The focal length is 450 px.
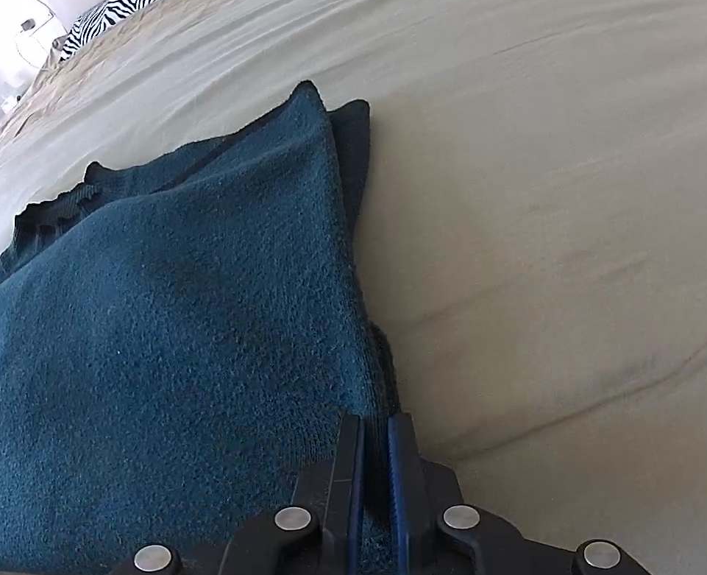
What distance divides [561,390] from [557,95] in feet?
0.578

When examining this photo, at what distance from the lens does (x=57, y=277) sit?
0.737ft

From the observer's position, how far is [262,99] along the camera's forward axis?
328mm

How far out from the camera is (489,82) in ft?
0.819

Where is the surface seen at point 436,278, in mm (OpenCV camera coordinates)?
(33, -4, 178)

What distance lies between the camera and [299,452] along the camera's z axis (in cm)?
13.0

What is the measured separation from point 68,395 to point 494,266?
0.197 m

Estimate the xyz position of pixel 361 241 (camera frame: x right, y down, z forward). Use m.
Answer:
(0.004, -0.021, 0.202)

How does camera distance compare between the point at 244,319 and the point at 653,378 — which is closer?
the point at 653,378

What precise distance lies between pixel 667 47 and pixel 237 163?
297mm

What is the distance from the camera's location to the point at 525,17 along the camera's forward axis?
11.45 inches

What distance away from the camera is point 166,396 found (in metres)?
0.156

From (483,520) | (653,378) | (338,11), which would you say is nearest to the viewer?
(483,520)

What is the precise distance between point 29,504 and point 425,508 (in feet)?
0.631

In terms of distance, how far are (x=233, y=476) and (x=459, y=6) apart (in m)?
0.389

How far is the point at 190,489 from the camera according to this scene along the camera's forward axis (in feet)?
0.442

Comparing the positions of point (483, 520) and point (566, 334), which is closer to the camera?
point (483, 520)

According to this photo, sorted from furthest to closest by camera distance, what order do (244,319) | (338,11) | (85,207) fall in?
(338,11) > (85,207) > (244,319)

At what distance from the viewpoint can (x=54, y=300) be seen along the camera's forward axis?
0.700 feet

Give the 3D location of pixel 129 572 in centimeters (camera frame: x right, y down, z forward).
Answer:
(-3.7, 4.5, 5.6)

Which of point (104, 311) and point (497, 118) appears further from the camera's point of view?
point (497, 118)

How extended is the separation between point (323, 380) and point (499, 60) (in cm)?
24.2

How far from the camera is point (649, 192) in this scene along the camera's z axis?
0.167 m
